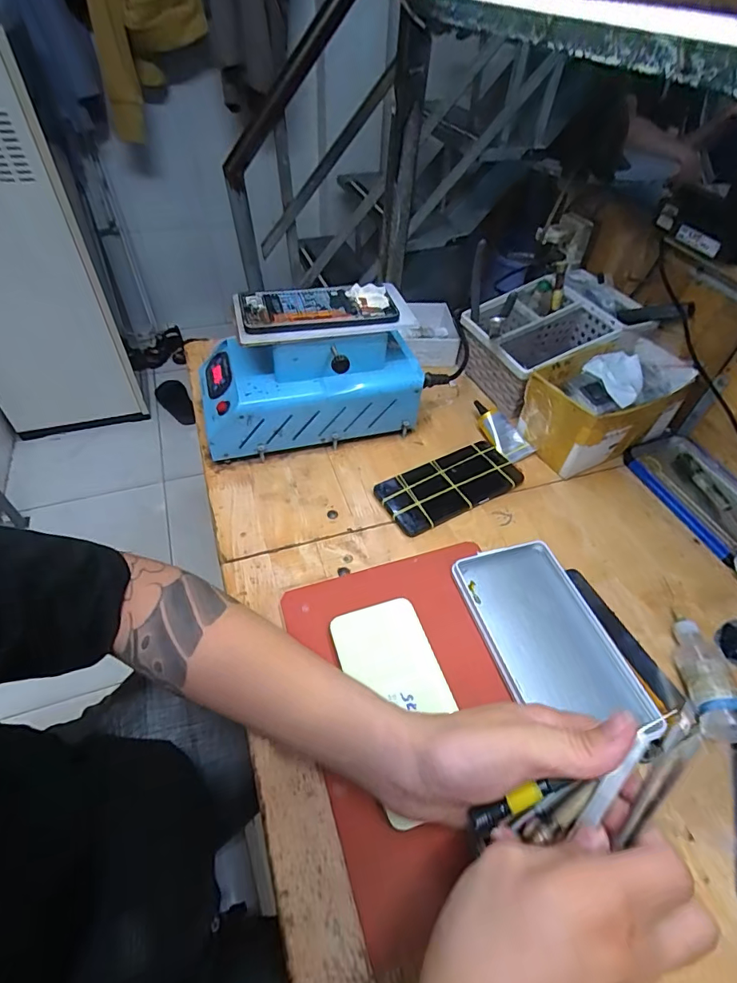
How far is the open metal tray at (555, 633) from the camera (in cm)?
39.5
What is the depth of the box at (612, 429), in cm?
54.9
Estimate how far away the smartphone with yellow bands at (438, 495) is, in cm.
51.1
